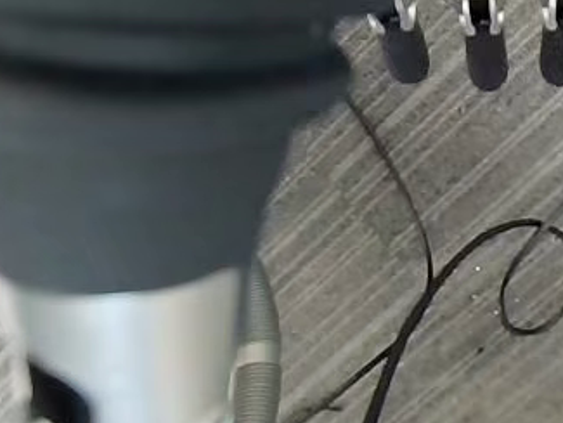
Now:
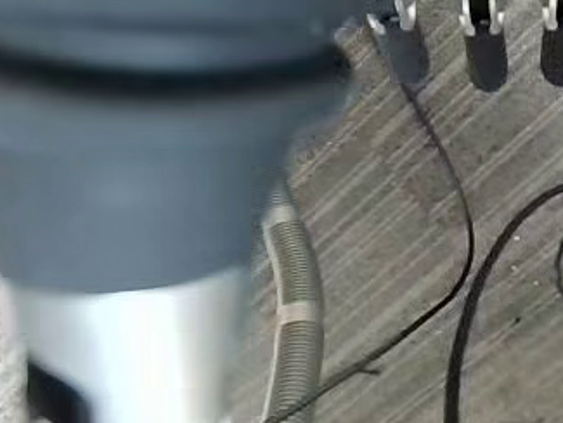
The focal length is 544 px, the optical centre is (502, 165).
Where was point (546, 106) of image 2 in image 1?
[504, 138]
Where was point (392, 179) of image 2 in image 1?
[351, 213]
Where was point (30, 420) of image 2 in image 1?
on the gripper
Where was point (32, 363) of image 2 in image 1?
on the gripper
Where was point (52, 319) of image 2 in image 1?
on the gripper
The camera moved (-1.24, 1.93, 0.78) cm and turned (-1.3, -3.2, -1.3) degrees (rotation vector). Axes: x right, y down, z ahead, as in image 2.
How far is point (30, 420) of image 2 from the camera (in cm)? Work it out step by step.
Match in image 1: it moves with the camera, so can't triangulate
Depth by eye: about 7.1 cm
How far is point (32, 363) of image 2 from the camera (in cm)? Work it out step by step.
Match in image 1: it moves with the camera, so can't triangulate
Depth by eye: about 6.7 cm
